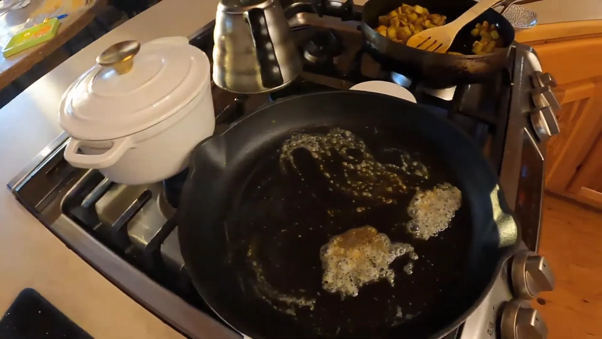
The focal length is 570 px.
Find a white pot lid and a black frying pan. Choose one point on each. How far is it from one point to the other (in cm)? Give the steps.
White pot lid: pixel (133, 88), depth ≈ 60.5 cm
Black frying pan: pixel (305, 223), depth ≈ 65.5 cm
Offset in the image plane ≈ 23.7 cm
Depth offset = 65.5 − 60.5 = 5.0 cm
Straight-line distance = √(offset in the image plane² + depth offset²) = √(23.7² + 5.0²) = 24.2 cm
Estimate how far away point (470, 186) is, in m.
0.656
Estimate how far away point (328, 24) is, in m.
0.886
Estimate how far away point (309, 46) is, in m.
0.862
